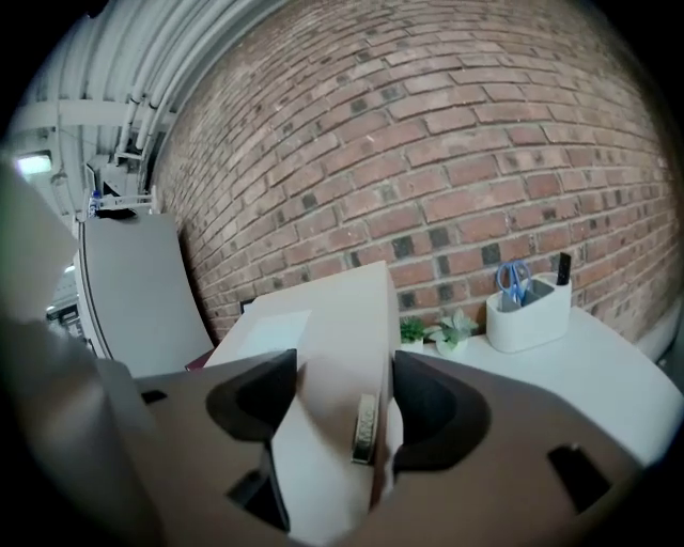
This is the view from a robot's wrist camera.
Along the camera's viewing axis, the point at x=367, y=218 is 13.7 inches out.
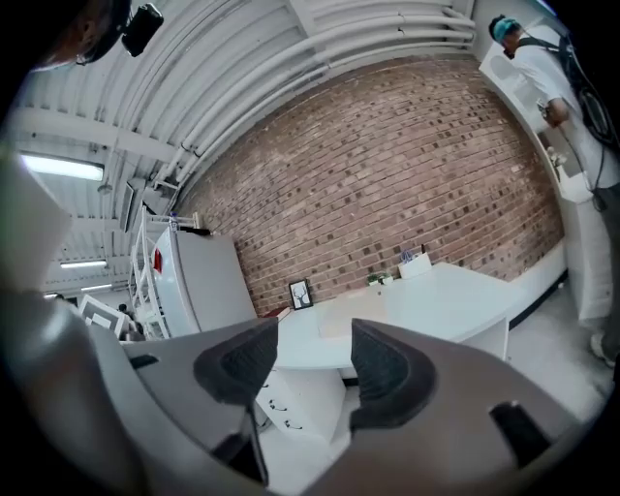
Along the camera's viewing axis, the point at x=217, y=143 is 47.6 inches out.
